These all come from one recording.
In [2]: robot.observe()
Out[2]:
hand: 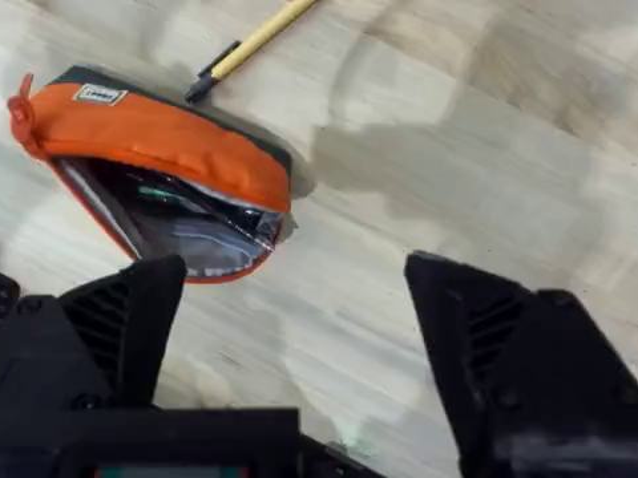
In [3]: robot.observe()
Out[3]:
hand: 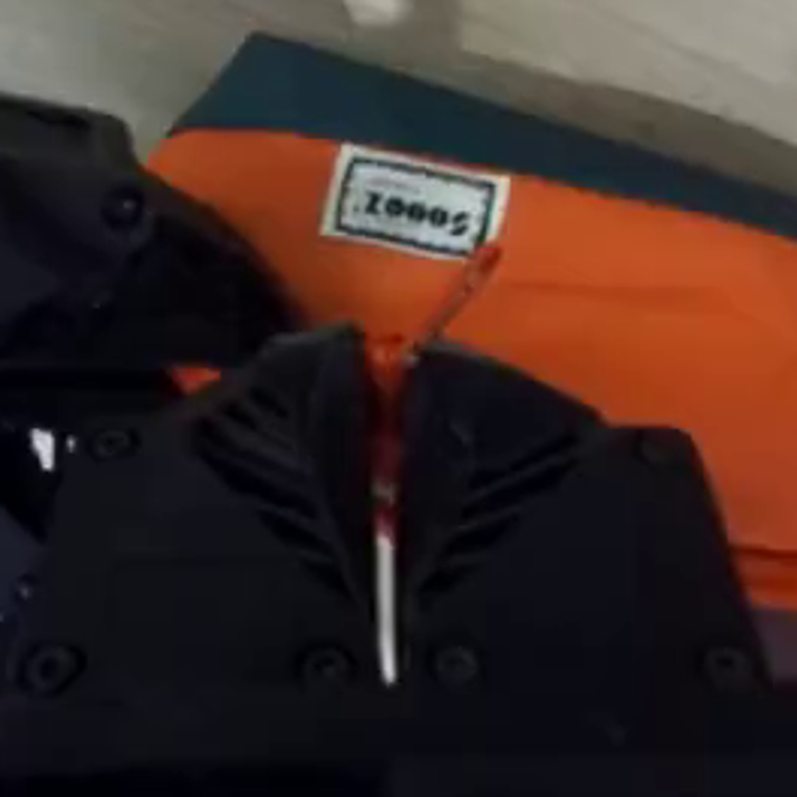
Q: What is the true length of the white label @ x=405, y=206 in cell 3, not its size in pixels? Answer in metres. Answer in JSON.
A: {"value_m": 0.037}
